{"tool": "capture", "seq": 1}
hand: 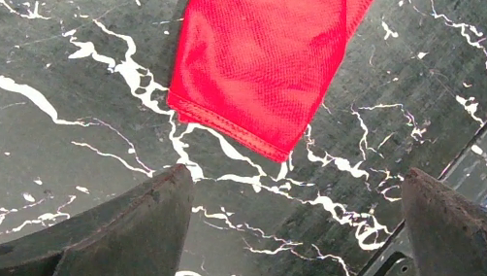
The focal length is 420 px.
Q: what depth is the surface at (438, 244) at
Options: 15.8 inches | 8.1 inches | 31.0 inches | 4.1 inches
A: 4.1 inches
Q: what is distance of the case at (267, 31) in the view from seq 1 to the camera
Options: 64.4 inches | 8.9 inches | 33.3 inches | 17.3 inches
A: 8.9 inches
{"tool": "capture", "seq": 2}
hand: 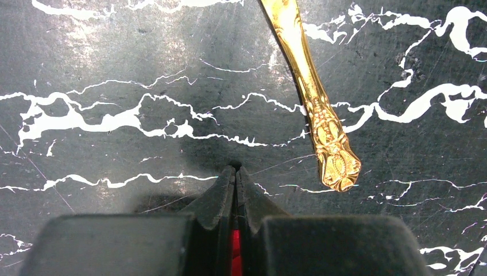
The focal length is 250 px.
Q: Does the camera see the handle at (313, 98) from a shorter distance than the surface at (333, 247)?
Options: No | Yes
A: No
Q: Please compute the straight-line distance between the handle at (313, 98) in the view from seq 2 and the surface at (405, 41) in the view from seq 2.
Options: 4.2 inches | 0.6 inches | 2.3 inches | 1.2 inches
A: 2.3 inches
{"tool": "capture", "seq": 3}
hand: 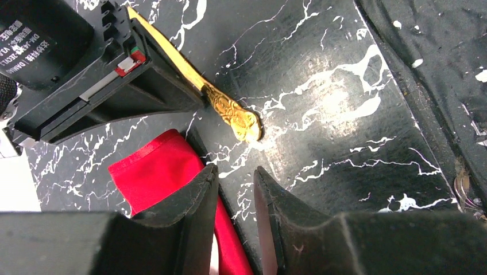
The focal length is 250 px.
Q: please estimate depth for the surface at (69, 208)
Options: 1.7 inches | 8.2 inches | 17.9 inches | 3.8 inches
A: 17.9 inches
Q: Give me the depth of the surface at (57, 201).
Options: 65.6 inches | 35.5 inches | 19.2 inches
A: 19.2 inches
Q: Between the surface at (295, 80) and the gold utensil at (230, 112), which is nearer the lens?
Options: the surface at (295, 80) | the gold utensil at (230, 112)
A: the surface at (295, 80)
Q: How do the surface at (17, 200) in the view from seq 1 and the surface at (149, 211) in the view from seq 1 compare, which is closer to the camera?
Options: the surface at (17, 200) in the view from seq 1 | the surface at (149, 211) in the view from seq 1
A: the surface at (149, 211) in the view from seq 1
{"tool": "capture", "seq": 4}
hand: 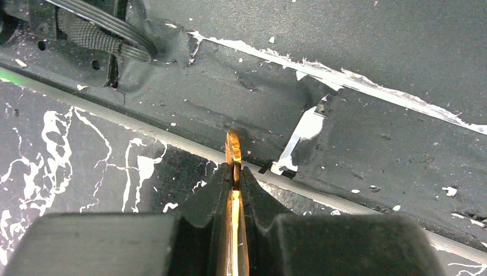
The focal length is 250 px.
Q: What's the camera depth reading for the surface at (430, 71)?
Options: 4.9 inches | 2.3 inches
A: 4.9 inches
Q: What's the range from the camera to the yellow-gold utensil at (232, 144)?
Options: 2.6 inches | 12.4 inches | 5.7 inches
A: 5.7 inches
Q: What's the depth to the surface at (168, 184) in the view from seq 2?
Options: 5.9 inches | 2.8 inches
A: 5.9 inches
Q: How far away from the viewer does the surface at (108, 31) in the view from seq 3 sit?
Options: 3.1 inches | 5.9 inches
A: 5.9 inches
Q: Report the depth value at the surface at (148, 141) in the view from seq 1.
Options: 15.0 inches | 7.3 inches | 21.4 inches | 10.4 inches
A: 10.4 inches
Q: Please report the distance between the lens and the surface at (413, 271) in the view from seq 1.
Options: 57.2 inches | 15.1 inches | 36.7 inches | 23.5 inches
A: 15.1 inches
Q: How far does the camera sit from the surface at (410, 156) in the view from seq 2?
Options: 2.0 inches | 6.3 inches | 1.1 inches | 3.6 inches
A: 6.3 inches
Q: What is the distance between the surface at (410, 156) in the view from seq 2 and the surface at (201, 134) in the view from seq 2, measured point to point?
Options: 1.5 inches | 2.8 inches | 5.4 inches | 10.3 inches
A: 5.4 inches
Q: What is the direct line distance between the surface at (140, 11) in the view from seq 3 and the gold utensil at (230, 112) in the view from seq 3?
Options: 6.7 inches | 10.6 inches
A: 6.7 inches
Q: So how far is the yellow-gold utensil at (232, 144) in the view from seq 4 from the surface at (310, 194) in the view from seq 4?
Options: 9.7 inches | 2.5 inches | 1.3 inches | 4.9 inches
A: 2.5 inches
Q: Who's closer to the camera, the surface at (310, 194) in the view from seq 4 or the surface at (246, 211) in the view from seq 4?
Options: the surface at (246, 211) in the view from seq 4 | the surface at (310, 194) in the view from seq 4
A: the surface at (246, 211) in the view from seq 4
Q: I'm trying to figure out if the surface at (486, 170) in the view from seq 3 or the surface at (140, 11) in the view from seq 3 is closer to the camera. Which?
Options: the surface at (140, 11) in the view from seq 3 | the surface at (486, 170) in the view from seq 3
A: the surface at (486, 170) in the view from seq 3
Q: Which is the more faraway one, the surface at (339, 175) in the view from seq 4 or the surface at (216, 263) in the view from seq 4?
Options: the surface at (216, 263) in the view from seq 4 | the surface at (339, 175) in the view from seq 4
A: the surface at (339, 175) in the view from seq 4
